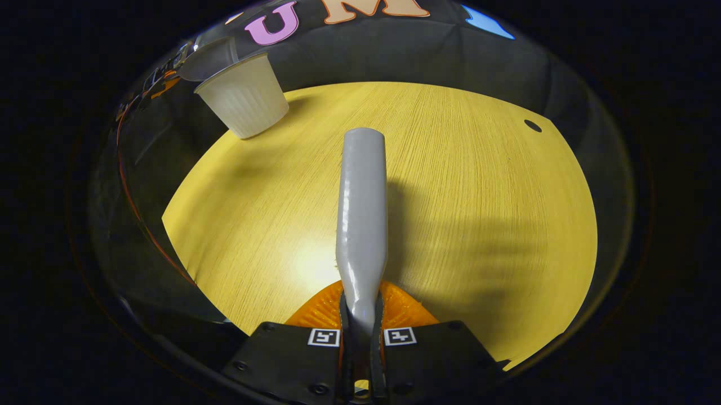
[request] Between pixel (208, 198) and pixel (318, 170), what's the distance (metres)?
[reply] Straight line: 0.241 m.
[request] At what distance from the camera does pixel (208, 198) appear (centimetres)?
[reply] I'd say 27.1 cm.
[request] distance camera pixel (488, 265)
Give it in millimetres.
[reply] It's 142 mm away.
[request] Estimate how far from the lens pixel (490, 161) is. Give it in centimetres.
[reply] Its depth is about 18.8 cm.
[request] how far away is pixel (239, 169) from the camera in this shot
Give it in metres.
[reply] It's 0.279 m away.
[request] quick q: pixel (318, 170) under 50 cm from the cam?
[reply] yes
